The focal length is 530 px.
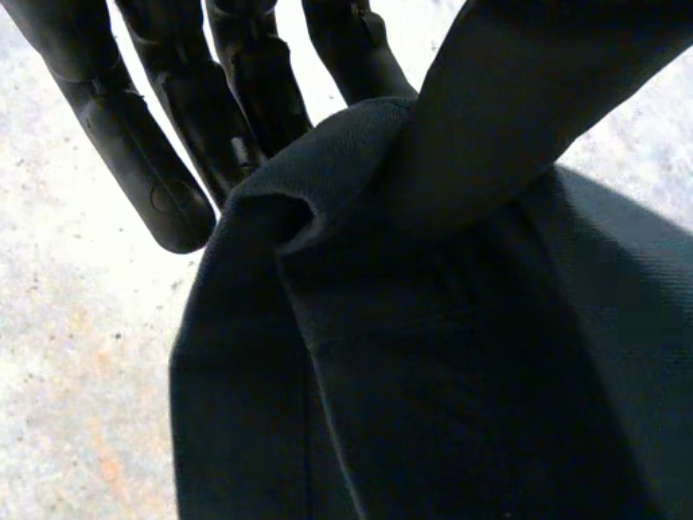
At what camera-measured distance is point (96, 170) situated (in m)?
0.775

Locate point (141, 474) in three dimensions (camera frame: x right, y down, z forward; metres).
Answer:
(-0.258, 0.271, 0.657)

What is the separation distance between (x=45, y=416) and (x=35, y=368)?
0.213ft

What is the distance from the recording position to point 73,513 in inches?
24.86

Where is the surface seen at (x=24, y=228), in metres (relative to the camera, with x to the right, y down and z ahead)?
(-0.465, -0.046, 0.734)

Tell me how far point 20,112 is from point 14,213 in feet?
0.574

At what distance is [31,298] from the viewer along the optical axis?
2.307 feet

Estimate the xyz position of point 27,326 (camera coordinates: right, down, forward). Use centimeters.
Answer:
(-43.2, 9.0, 69.1)

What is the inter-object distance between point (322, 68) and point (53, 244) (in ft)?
1.743

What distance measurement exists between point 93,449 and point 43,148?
451 millimetres

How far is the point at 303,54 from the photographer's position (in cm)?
93.2

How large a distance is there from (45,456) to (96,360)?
129 mm

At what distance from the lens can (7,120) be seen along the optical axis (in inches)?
30.92

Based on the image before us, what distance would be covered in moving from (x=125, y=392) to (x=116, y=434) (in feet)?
0.172

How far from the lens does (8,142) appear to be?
774 mm

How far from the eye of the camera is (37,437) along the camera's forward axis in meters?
0.651

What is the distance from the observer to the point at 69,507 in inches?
24.93

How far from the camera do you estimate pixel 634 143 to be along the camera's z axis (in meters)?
0.963
